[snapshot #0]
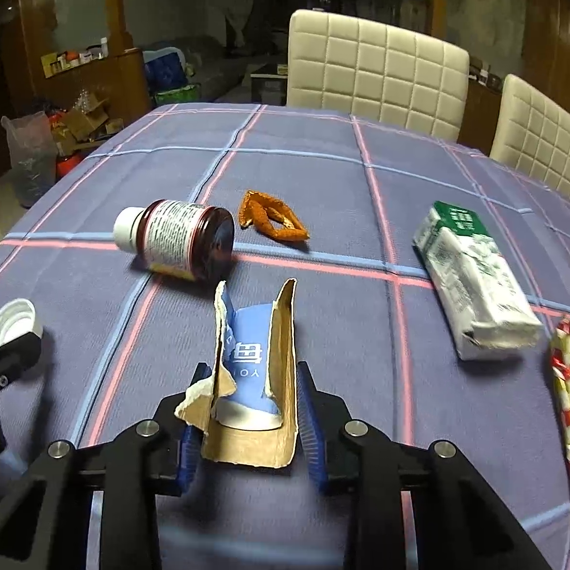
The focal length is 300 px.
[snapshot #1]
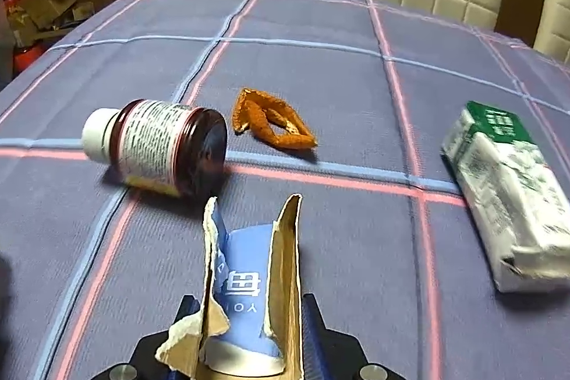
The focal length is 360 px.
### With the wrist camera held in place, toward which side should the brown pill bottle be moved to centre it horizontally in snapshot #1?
Right.

